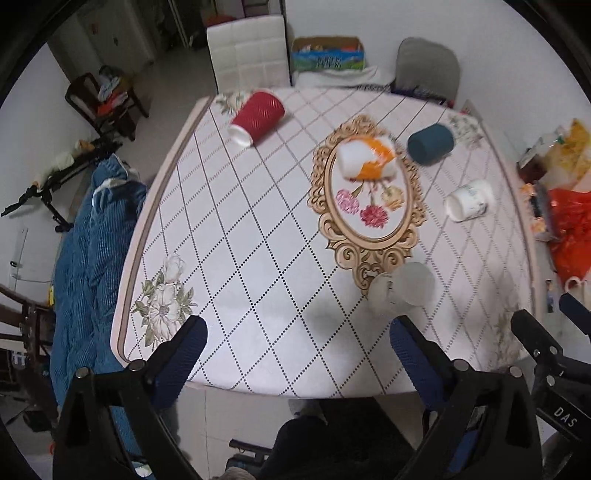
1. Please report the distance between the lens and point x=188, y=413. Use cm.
87.2 cm
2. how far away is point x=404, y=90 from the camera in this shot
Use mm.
928 mm
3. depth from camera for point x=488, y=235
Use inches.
14.1 in
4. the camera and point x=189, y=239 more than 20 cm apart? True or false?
true
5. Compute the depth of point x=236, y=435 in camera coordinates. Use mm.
837 mm
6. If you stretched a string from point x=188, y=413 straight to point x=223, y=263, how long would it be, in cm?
108.0 cm
